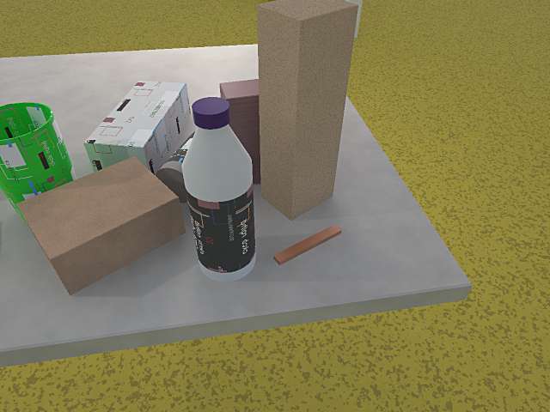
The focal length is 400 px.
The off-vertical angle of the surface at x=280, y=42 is 0 degrees.
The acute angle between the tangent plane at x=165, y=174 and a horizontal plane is 90 degrees.
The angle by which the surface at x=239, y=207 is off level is 90 degrees.
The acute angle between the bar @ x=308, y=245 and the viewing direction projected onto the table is 56 degrees.
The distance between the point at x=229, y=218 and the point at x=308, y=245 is 12.3 cm.
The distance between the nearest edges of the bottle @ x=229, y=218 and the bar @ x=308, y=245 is 2.0 cm.
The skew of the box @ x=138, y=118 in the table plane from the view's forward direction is 7 degrees.
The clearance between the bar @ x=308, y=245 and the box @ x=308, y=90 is 3.8 cm.
